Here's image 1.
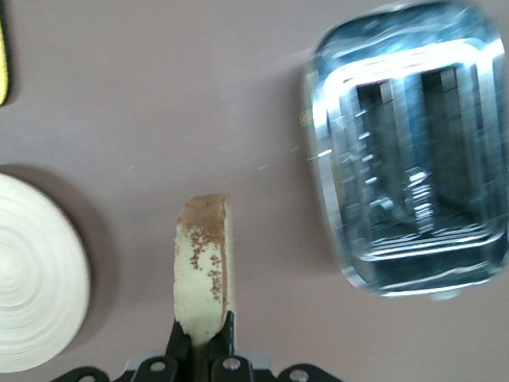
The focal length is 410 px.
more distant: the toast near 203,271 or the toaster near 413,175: The toaster.
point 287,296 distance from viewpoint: 57 cm.
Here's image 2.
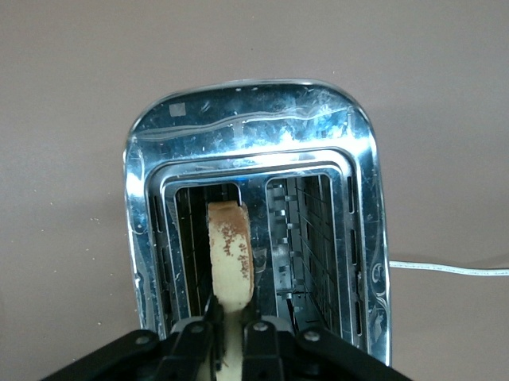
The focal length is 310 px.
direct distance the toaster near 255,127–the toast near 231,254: 7 cm.
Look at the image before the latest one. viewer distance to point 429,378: 57 cm.
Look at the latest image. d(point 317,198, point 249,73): 19 cm.
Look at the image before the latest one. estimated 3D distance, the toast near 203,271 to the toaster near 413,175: 26 cm.
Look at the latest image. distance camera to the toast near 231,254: 14 cm.
